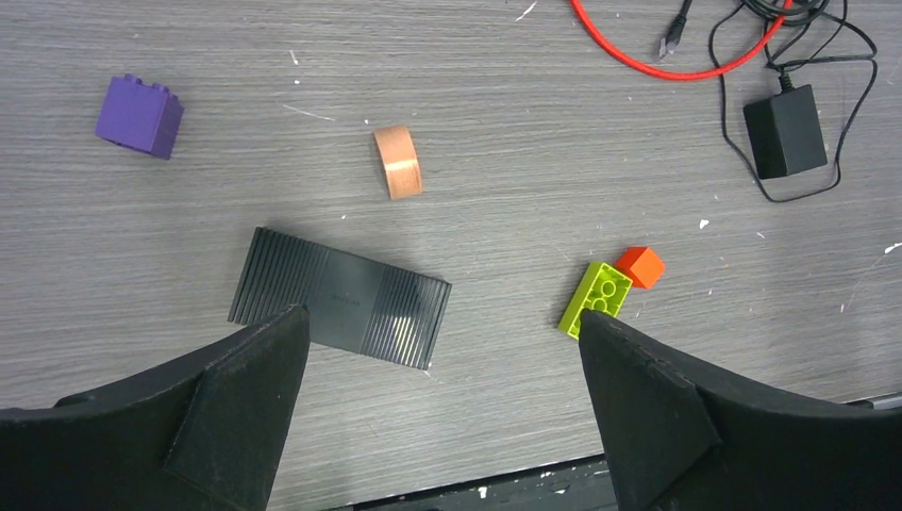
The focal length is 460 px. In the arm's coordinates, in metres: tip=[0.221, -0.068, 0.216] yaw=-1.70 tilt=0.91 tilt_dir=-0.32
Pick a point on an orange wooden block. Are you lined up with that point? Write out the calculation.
Orange wooden block: at (640, 263)
Going straight down, the gripper lands at: (384, 288)
Error right in the image ≈ 0.205 m
Error up in the image ≈ 0.019 m
Image right, in the arm's axes = (cos(yaw), sin(yaw)) = (cos(-1.70), sin(-1.70)) = (-0.129, -0.992)
Image up, in the arm's axes = (-sin(yaw), cos(yaw)) = (0.992, -0.129)
Move = error right × image right + error up × image up = 0.205 × (-0.129, -0.992) + 0.019 × (0.992, -0.129) = (-0.008, -0.206) m
Goal = tip + move = (0.221, -0.068) + (-0.008, -0.206) = (0.213, -0.274) m
Distance to move = √((-0.008)² + (-0.206)²) = 0.206 m
Lined up (within 0.02 m)? 0.206 ≥ 0.02, so no
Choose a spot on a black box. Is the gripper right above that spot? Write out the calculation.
Black box: at (781, 117)
Going straight down, the gripper lands at: (384, 288)
Error right in the image ≈ 0.337 m
Error up in the image ≈ 0.145 m
Image right, in the arm's axes = (cos(yaw), sin(yaw)) = (cos(-1.70), sin(-1.70)) = (-0.129, -0.992)
Image up, in the arm's axes = (-sin(yaw), cos(yaw)) = (0.992, -0.129)
Move = error right × image right + error up × image up = 0.337 × (-0.129, -0.992) + 0.145 × (0.992, -0.129) = (0.100, -0.353) m
Goal = tip + move = (0.221, -0.068) + (0.100, -0.353) = (0.321, -0.421) m
Distance to move = √(0.100² + (-0.353)²) = 0.367 m
Lined up (within 0.02 m)? 0.367 ≥ 0.02, so no
